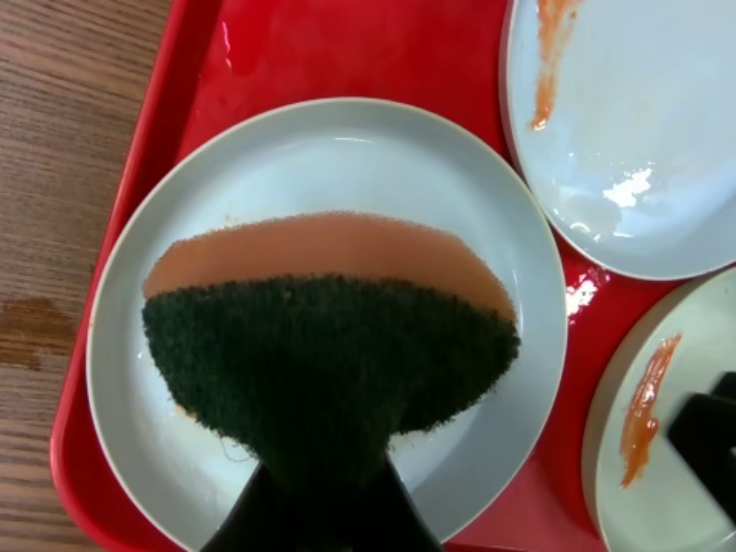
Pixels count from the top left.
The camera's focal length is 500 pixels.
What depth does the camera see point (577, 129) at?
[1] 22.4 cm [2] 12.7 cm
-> 1
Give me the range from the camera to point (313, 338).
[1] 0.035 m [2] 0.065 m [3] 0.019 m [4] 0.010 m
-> 2
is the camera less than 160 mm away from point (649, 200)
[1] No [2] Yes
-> 1
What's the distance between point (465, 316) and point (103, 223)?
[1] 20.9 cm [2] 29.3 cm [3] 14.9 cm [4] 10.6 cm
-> 3
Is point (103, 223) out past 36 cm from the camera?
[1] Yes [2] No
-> 2
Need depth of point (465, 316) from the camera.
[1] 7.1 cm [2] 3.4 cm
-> 1
